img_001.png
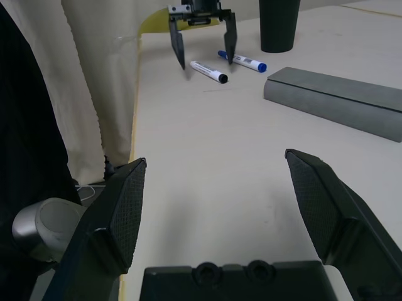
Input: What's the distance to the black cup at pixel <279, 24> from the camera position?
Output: approximately 448 mm
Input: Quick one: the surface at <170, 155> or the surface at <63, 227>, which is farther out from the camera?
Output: the surface at <63, 227>
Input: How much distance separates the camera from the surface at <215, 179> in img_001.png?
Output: approximately 223 mm
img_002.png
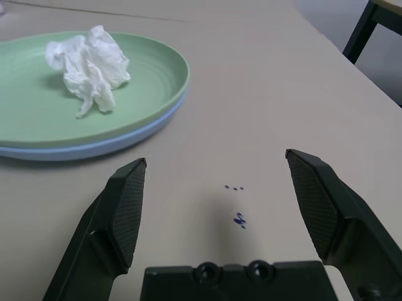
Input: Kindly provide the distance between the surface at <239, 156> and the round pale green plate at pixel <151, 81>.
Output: approximately 121 mm
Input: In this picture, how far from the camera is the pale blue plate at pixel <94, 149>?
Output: approximately 163 mm
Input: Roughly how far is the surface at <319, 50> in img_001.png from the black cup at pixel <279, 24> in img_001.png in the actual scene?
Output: approximately 91 mm
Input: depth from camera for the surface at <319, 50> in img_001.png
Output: approximately 460 mm
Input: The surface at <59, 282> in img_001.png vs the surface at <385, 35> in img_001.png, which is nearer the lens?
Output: the surface at <59, 282> in img_001.png
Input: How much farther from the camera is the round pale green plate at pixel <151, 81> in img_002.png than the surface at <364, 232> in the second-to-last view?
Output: 175 mm
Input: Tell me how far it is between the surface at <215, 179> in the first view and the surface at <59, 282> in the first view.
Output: approximately 167 mm
